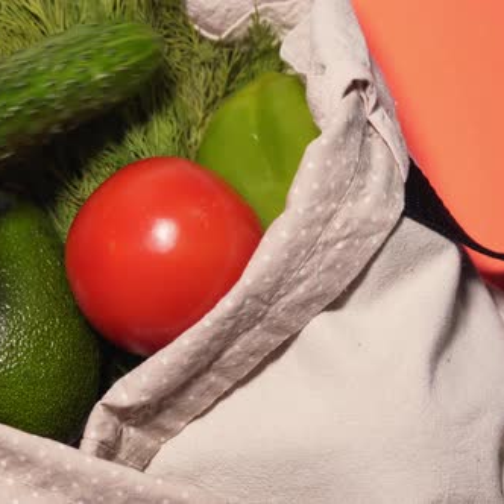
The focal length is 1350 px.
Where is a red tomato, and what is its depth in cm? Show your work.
Pixel: (157, 251)
Endpoints: (90, 322), (223, 181)
Size in the image = √((223 − 90)² + (322 − 181)²) = 194 px
True size ≈ 7.3 cm
Depth = focal length × true size ÷ size in the image = 1350 × 7.3 ÷ 194 = 50.8 cm
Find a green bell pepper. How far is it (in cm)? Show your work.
Pixel: (260, 140)
Endpoints: (248, 202), (275, 73)
Size in the image = √((275 − 248)² + (202 − 73)²) = 132 px
True size ≈ 5.3 cm
Depth = focal length × true size ÷ size in the image = 1350 × 5.3 ÷ 132 = 54.2 cm
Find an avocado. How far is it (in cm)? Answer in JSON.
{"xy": [8, 325], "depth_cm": 50.5}
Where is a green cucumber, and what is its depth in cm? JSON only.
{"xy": [29, 96], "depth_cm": 50.5}
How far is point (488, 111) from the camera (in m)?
0.646
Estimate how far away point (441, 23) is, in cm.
66.3
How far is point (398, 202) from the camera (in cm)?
49.1
